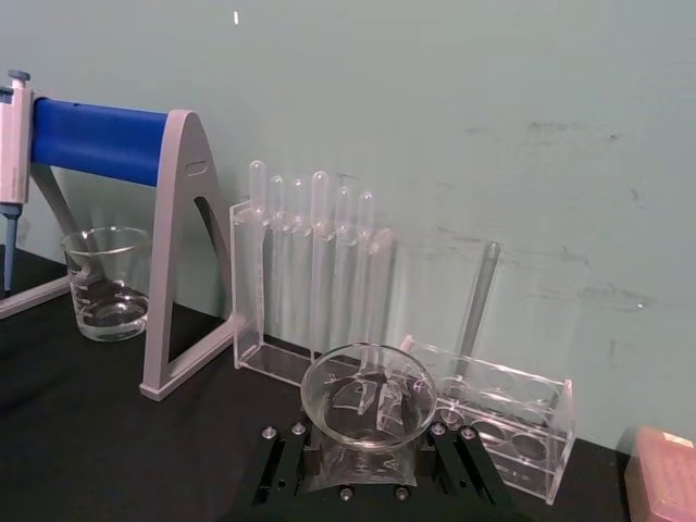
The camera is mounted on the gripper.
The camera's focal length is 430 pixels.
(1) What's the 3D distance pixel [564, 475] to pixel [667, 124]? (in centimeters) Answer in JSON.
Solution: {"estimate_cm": 30.1}
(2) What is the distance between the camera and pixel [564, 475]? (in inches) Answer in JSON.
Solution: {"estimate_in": 14.8}
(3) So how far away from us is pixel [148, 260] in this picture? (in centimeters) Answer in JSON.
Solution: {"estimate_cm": 52.6}
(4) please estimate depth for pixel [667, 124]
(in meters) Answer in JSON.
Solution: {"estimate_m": 0.307}
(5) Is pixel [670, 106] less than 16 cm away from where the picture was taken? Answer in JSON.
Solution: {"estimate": false}
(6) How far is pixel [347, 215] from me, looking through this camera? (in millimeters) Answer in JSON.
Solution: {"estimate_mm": 394}
